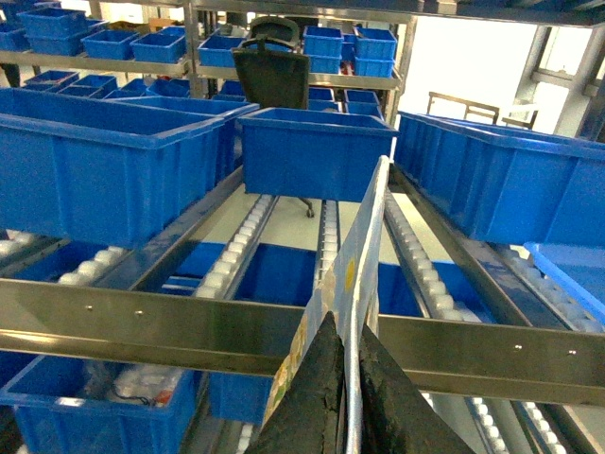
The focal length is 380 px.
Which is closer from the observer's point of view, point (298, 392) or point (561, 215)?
point (298, 392)

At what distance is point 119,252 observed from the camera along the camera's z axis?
53.1 cm

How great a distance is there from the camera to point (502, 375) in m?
0.399

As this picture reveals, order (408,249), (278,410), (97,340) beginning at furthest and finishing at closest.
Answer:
(408,249) > (97,340) > (278,410)

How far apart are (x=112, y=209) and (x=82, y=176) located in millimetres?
57

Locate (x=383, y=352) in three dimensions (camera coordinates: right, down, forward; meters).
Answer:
(0.016, 0.025, 0.081)

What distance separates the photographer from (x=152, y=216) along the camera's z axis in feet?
1.793

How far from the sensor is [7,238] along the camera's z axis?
56.4 centimetres

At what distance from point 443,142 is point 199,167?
1.616 feet

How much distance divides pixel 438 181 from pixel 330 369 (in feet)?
2.588

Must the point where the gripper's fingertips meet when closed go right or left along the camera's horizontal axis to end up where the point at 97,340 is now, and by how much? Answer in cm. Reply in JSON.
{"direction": "left", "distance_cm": 23.8}

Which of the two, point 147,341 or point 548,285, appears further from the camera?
point 548,285

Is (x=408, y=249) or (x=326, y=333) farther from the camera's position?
(x=408, y=249)

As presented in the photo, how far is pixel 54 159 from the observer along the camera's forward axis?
19.74 inches

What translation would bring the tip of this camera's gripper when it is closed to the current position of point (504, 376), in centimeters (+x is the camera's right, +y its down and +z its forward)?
(19.8, 12.6, 29.8)

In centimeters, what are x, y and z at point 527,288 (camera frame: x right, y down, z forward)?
(29.7, 7.2, 51.4)

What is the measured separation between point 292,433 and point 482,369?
40.0 centimetres

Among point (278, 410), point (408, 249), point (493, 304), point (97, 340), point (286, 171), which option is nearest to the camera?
point (278, 410)

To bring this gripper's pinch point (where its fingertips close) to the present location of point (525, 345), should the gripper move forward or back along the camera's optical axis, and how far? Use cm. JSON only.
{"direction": "forward", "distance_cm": 29.7}

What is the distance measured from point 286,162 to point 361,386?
75.8 cm

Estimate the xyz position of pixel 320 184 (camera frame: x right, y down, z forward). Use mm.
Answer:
(24, -114, 829)

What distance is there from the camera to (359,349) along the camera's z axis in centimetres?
8.2

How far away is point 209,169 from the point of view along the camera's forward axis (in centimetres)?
74.7

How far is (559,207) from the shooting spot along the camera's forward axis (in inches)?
21.85

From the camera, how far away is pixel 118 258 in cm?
49.7

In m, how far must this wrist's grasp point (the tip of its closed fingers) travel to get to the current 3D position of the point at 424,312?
0.438

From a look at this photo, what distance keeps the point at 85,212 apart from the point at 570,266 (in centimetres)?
71.6
